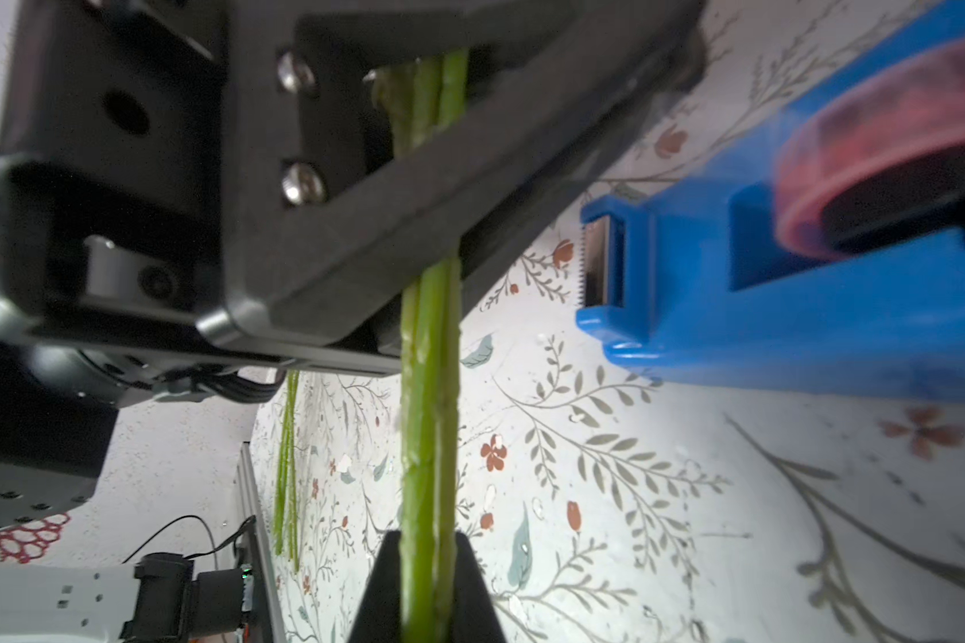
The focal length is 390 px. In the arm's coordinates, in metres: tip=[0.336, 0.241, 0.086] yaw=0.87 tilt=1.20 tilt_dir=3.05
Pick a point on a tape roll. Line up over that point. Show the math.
Tape roll: pixel (883, 149)
Where the gripper would land: (611, 546)
Error right in the image ≈ 0.091 m
Error up in the image ≈ 0.056 m
Image right, in the arm's axes = (cos(yaw), sin(yaw)) = (cos(0.87), sin(0.87)) = (0.645, 0.764)
Image up, in the arm's axes = (-sin(yaw), cos(yaw)) = (-0.764, 0.645)
Move = error right × image right + error up × image up = 0.091 × (0.645, 0.764) + 0.056 × (-0.764, 0.645) = (0.016, 0.106) m
Target = tip + move = (0.336, 0.241) + (0.016, 0.106) = (0.352, 0.347) m
Distance to move = √(0.016² + 0.106²) = 0.107 m
Lined up already (within 0.02 m)? 0.107 ≥ 0.02, so no
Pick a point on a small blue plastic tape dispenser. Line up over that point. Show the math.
Small blue plastic tape dispenser: pixel (775, 285)
Where the gripper would land: (611, 546)
Error right in the image ≈ 0.071 m
Error up in the image ≈ 0.051 m
Image right, in the arm's axes = (cos(yaw), sin(yaw)) = (cos(0.87), sin(0.87)) = (0.645, 0.764)
Image up, in the arm's axes = (-sin(yaw), cos(yaw)) = (-0.764, 0.645)
Move = error right × image right + error up × image up = 0.071 × (0.645, 0.764) + 0.051 × (-0.764, 0.645) = (0.007, 0.087) m
Target = tip + move = (0.336, 0.241) + (0.007, 0.087) = (0.343, 0.328) m
Distance to move = √(0.007² + 0.087²) = 0.087 m
Lined up already (within 0.02 m)? 0.087 ≥ 0.02, so no
